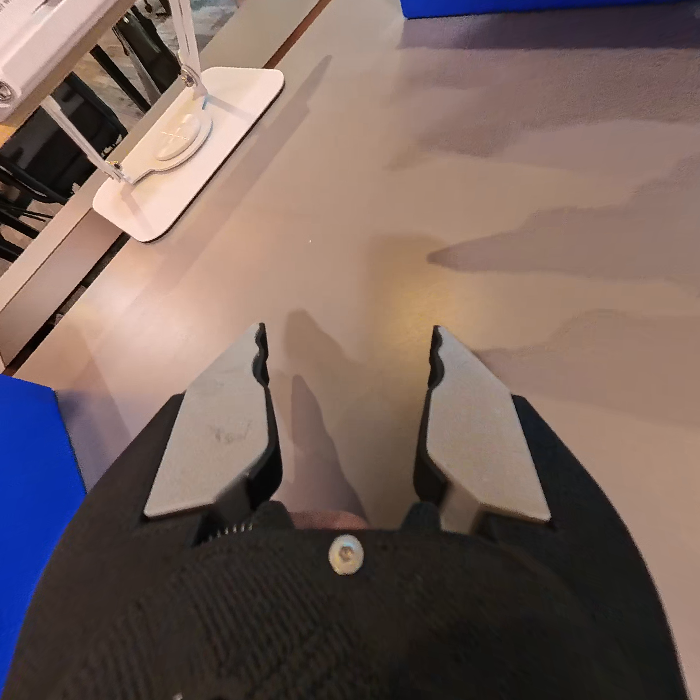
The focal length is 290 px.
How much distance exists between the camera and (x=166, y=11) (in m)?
3.085

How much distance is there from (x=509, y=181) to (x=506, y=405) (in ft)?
0.510

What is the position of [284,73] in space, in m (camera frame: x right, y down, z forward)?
(-0.068, -0.287, 0.305)

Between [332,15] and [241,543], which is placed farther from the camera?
[332,15]

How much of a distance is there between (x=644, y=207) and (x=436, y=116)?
146mm

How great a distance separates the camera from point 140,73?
158.8 cm

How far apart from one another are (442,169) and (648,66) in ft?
0.402

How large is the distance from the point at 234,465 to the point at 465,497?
52 mm

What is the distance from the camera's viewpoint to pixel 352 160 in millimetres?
227

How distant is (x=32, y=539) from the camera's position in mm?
154

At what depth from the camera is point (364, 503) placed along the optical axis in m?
0.142

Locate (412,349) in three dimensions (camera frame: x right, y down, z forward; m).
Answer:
(0.034, 0.000, 0.160)

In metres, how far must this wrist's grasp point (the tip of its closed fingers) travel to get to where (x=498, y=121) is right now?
0.173

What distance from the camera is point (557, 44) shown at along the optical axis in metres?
0.198

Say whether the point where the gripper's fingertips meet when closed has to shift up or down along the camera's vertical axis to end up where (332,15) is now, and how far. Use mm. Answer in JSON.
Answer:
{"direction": "up", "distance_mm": 343}

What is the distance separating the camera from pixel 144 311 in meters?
0.249

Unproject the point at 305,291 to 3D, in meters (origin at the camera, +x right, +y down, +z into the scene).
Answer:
(-0.030, -0.039, 0.199)

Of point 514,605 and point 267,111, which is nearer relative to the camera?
point 514,605

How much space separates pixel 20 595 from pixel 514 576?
209 millimetres

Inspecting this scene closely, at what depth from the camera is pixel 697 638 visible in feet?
0.312

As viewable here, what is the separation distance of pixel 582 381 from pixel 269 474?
0.136 meters

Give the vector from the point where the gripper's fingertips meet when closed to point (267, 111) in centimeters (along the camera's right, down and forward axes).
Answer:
(-8.2, -22.4, 14.0)

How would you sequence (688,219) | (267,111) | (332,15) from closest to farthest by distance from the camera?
(688,219) < (267,111) < (332,15)

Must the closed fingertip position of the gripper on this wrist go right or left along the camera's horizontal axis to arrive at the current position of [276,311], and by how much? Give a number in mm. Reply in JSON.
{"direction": "left", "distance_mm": 50}

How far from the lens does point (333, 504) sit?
0.481 ft

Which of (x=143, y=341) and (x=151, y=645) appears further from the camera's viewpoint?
(x=143, y=341)

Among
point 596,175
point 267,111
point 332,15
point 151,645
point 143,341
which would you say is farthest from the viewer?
point 332,15
